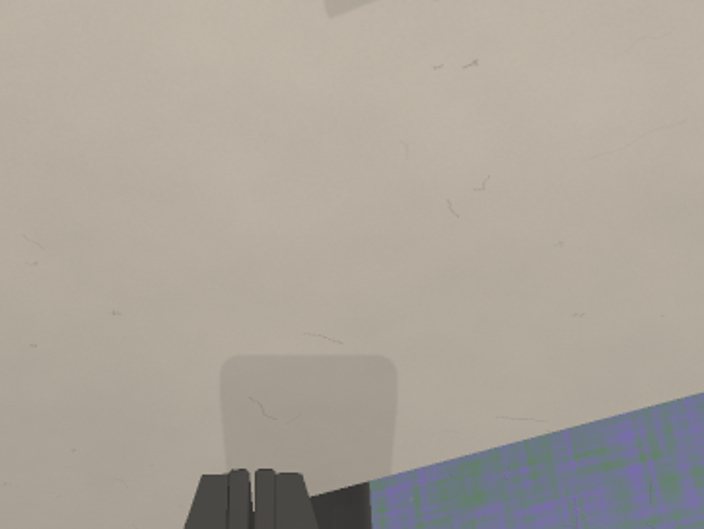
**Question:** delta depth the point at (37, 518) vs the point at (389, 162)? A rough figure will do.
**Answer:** ~12 cm.

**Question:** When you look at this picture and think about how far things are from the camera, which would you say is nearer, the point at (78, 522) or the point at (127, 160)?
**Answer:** The point at (127, 160).

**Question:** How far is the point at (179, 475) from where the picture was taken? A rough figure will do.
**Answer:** ~32 cm.

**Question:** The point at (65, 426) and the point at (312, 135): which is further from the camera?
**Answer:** The point at (65, 426).

